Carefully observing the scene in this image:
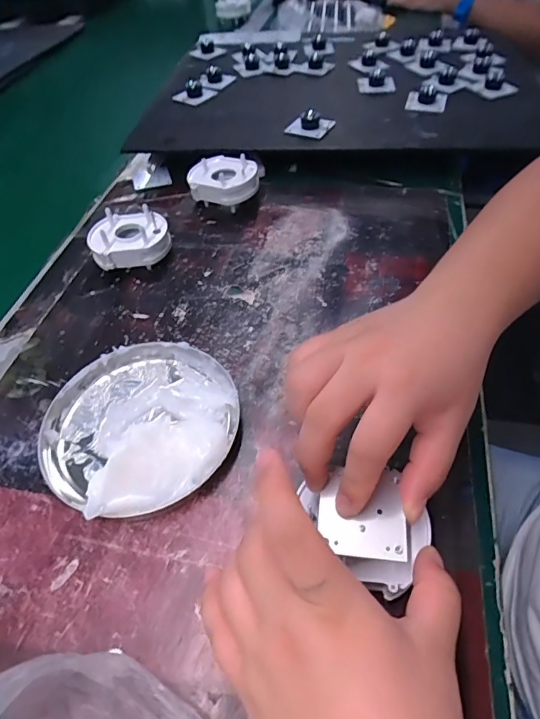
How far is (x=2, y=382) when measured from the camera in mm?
344

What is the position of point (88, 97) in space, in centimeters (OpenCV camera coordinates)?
(-29.1, -42.1, 72.2)

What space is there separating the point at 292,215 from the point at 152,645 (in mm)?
381

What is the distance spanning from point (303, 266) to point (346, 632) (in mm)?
303

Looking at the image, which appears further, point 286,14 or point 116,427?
point 286,14

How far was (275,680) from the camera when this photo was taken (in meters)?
0.170

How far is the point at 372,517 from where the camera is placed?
0.723 feet

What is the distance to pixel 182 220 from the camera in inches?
18.42

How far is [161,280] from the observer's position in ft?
1.346

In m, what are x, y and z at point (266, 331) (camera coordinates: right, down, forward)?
(-0.003, -0.023, 0.362)

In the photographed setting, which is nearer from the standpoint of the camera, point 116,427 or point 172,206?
point 116,427

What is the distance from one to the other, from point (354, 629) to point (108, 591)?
0.480ft

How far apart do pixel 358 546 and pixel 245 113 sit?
0.506 m

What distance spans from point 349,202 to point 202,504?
1.120 feet

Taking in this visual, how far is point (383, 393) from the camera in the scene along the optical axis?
207 mm

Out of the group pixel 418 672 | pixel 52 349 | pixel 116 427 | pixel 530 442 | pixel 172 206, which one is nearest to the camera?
pixel 418 672

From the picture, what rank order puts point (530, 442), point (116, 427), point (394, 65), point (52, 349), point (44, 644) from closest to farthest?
point (44, 644) → point (116, 427) → point (52, 349) → point (394, 65) → point (530, 442)

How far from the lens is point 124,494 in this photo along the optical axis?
264mm

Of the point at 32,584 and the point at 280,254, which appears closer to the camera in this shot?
the point at 32,584

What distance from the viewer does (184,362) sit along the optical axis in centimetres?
34.4

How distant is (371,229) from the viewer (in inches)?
17.13

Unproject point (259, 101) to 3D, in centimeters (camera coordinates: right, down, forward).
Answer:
(-1.3, -32.5, 56.2)

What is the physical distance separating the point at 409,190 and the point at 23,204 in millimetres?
689
